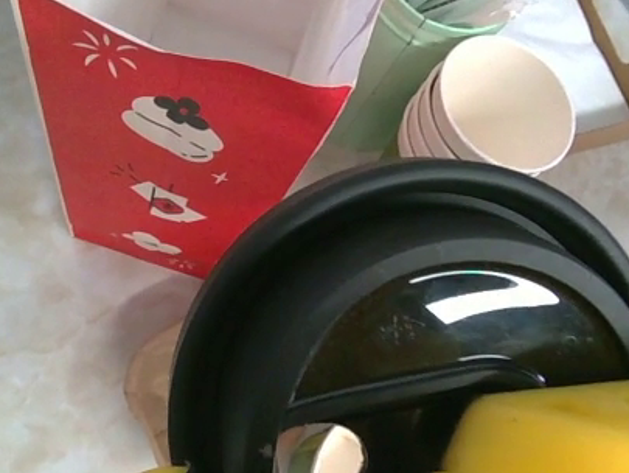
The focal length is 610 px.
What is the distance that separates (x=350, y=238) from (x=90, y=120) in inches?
7.54

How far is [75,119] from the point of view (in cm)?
25.3

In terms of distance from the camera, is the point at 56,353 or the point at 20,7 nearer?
the point at 20,7

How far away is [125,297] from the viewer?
410 millimetres

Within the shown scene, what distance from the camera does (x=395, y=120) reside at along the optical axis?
0.46 m

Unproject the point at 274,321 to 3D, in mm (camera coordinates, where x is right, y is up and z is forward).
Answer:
(-6, -13, 90)

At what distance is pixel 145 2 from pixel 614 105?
0.43 metres

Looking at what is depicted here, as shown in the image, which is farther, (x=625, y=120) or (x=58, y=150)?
(x=625, y=120)

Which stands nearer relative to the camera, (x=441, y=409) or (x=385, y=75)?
(x=441, y=409)

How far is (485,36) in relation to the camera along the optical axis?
365 mm

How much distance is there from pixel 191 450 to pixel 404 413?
3.6 centimetres

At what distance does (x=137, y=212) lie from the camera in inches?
12.90

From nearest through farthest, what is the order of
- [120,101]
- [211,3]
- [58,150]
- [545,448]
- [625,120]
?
[545,448] → [120,101] → [58,150] → [211,3] → [625,120]

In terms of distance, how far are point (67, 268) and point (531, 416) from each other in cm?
37.6

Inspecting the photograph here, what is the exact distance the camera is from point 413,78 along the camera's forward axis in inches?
16.13

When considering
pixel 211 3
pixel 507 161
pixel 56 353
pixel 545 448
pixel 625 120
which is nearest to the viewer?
pixel 545 448

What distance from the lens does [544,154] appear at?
1.161 feet

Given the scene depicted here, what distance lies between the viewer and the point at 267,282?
9.7cm

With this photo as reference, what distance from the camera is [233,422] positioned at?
0.301ft

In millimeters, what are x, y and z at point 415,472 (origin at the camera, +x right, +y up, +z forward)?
(17, -39, 99)

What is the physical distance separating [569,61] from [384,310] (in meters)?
0.57

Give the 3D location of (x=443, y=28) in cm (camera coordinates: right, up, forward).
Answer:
(7.4, 11.9, 36.1)

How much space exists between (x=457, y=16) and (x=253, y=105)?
0.22m
